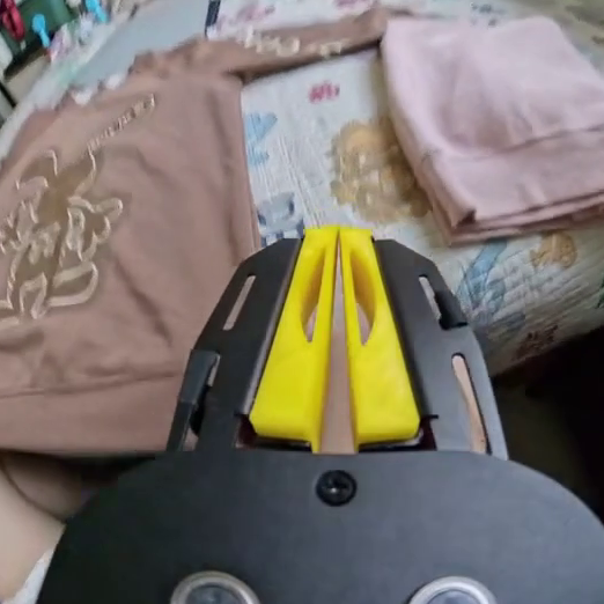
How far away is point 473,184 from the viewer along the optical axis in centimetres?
32.8

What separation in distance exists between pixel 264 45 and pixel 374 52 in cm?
27.6

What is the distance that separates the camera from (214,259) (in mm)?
387

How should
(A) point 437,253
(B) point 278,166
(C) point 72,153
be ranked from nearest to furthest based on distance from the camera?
(A) point 437,253 → (B) point 278,166 → (C) point 72,153

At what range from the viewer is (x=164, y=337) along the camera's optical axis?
35.7 cm

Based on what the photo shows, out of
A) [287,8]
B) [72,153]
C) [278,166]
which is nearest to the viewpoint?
[278,166]

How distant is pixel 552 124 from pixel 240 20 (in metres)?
0.932

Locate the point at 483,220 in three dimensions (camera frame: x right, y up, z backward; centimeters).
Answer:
(20.1, 8.5, -31.6)

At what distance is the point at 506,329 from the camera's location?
0.355 meters

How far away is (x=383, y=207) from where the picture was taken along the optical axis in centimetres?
37.6

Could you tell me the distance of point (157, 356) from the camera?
34.9 centimetres

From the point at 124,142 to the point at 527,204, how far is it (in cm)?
67.8

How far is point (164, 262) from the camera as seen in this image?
39.9cm

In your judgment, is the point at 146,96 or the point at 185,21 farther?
the point at 185,21

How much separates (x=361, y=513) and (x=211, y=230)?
0.397 metres

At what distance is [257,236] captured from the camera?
0.395 metres

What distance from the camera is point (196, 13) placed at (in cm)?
84.4

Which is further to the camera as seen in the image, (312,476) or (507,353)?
(507,353)

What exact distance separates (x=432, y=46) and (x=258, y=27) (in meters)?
0.534

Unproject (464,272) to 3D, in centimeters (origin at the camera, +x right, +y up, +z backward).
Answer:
(18.2, 2.9, -33.6)

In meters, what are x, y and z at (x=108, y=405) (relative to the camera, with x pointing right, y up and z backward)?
(-0.222, -0.126, -0.338)

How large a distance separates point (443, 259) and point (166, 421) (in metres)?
0.345
